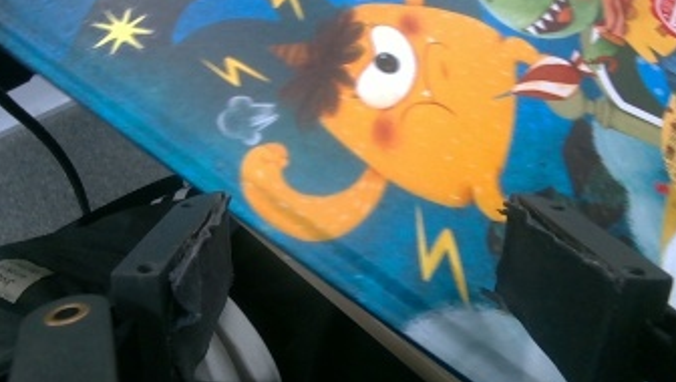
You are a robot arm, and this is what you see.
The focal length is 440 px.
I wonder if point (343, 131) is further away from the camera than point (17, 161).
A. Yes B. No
B

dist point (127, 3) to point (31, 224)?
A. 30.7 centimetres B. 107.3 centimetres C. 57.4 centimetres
B

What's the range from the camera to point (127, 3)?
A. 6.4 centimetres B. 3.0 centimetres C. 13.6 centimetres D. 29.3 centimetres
C

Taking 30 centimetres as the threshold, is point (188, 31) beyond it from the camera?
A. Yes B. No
B

